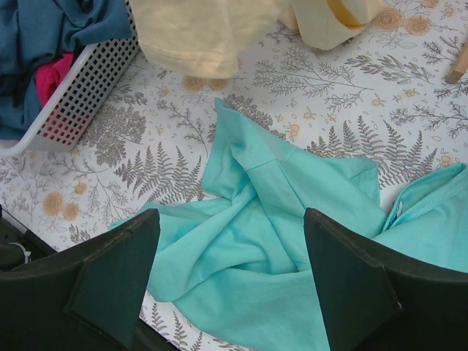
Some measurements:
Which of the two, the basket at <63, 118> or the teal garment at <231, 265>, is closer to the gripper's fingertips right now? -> the teal garment
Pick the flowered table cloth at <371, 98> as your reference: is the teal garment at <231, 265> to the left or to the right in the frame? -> left
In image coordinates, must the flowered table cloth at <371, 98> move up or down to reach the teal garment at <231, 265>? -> down
